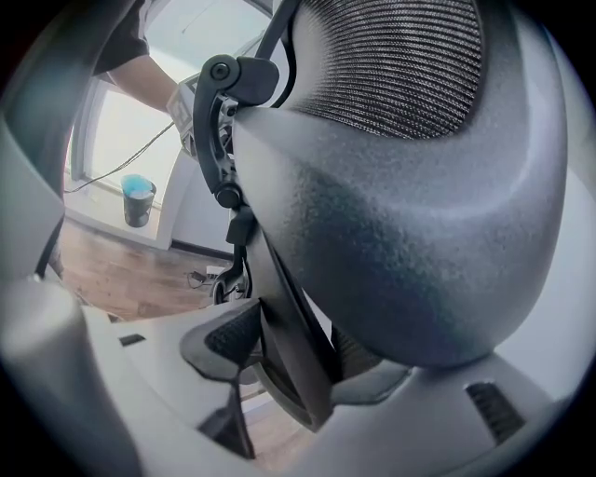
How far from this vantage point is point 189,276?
2.743 feet

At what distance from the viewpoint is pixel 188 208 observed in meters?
0.75

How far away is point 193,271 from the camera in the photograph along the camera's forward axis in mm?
872

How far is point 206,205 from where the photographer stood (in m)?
0.80

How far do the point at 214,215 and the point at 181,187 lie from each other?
0.28 metres

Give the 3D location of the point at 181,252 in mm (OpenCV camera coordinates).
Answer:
(-891, 132, 879)

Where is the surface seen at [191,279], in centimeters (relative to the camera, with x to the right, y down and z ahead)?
(-76.0, 31.5, 82.9)

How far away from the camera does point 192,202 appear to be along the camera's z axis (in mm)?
741

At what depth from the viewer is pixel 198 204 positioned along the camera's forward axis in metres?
0.77

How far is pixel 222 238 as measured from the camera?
1.00 m

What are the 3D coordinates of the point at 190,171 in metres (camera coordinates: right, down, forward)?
(-0.601, -0.354, 0.627)

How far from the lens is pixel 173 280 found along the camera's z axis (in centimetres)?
72.8

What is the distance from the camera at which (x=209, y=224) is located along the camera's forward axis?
2.905 ft
